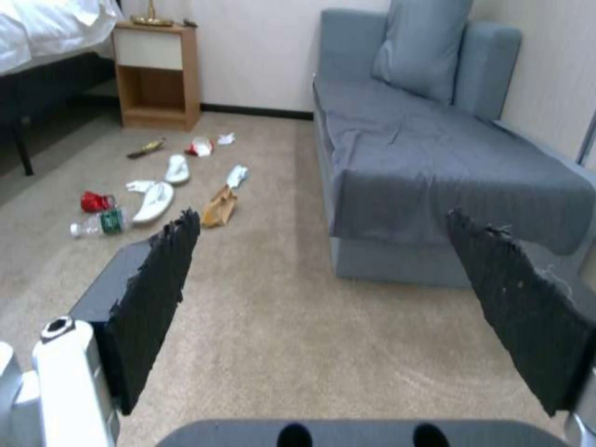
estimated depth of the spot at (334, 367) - 71.8 centimetres
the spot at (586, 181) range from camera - 83.3 centimetres
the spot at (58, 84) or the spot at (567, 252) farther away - The spot at (58, 84)
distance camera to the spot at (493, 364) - 75.9 centimetres
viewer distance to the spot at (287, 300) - 87.1 centimetres
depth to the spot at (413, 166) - 79.7 centimetres
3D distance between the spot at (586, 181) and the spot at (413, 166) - 50.0 centimetres
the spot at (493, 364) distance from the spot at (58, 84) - 190.2 centimetres
